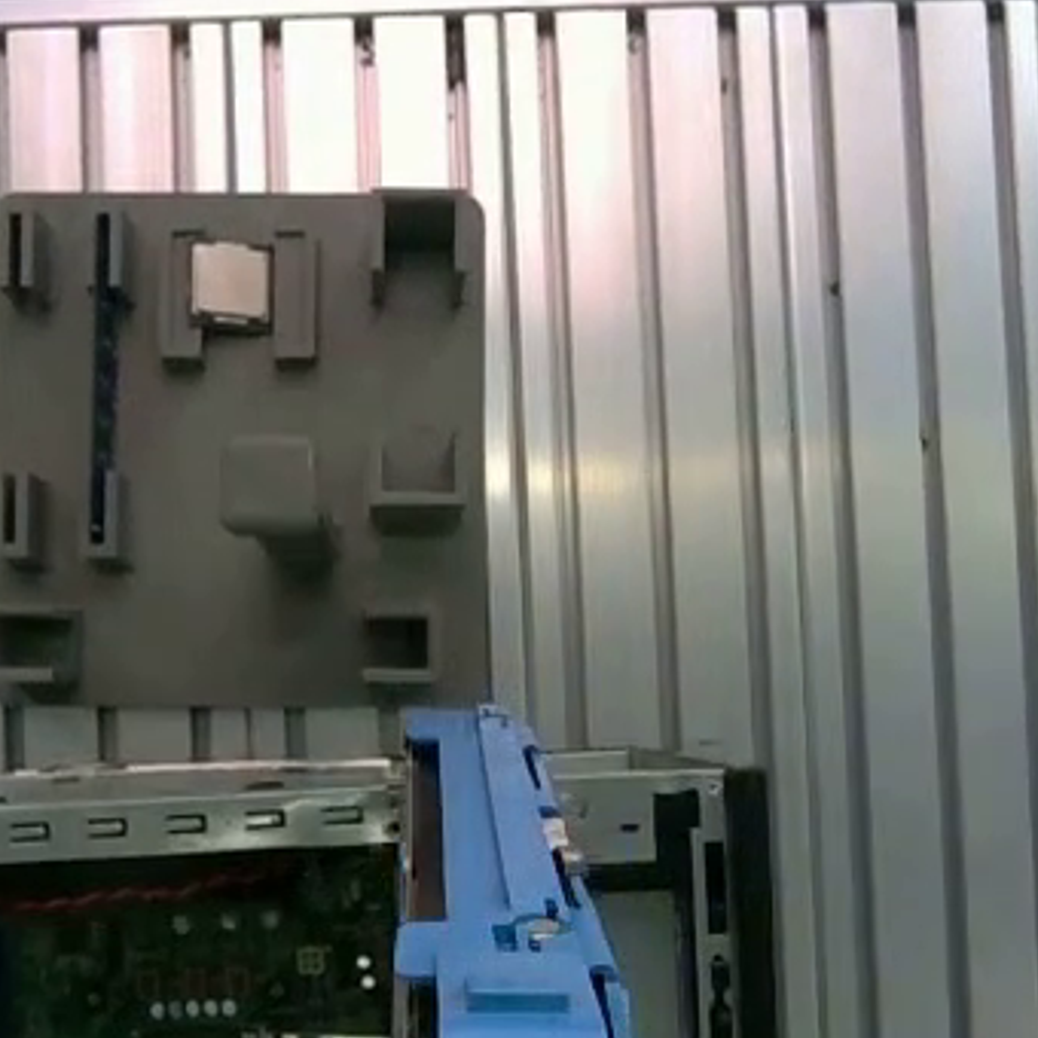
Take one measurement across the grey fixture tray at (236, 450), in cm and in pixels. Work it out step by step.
Actual size ≈ 21.6 cm
Opposite edges: (230, 198), (234, 704)
Size in the image = √((234 − 230)² + (704 − 198)²) = 506 px
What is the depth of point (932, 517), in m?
0.525
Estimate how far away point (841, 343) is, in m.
0.529
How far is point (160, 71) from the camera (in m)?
0.526
